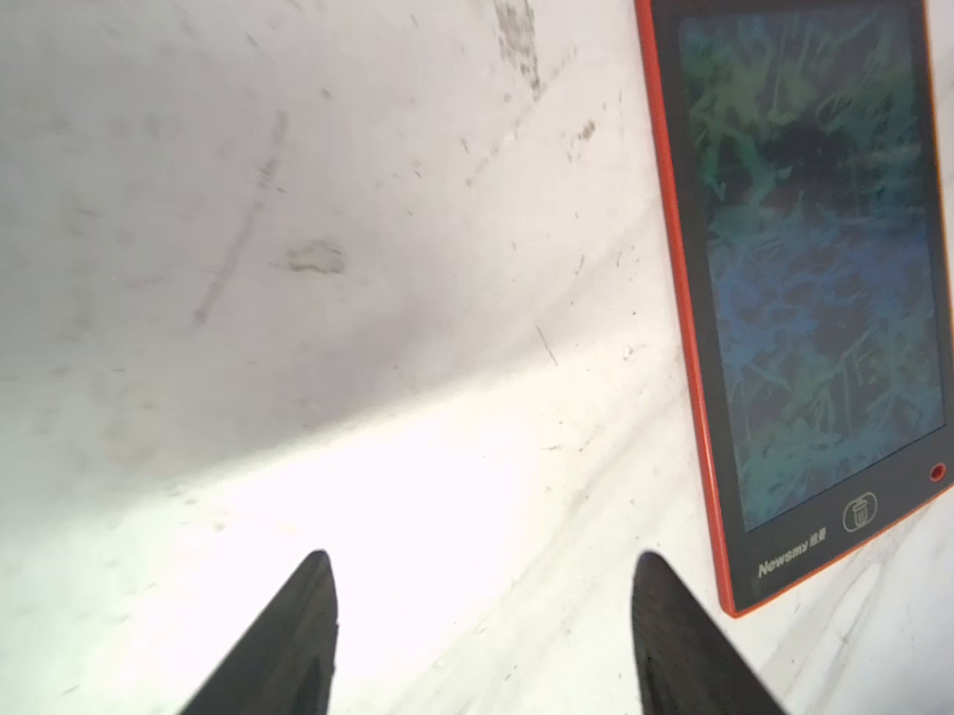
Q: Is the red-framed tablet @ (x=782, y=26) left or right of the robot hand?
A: right
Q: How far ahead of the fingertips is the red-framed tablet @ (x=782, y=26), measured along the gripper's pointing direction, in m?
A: roughly 0.152 m
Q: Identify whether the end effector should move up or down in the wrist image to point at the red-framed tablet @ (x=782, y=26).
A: up
